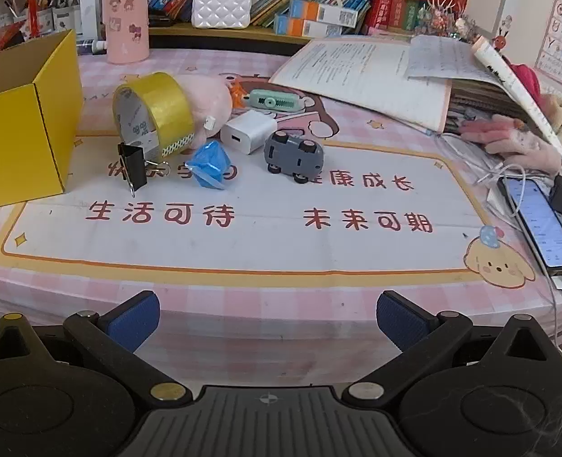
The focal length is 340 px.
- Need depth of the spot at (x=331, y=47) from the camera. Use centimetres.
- 57.6 centimetres.
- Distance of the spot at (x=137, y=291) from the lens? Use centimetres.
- 23.1 centimetres.
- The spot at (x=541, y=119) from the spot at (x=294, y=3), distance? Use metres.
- 0.535 metres.
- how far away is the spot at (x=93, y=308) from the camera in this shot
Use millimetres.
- 221 millimetres.
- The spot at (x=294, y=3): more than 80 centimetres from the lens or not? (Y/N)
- N.
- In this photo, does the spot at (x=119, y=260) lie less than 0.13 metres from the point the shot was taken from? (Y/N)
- N.
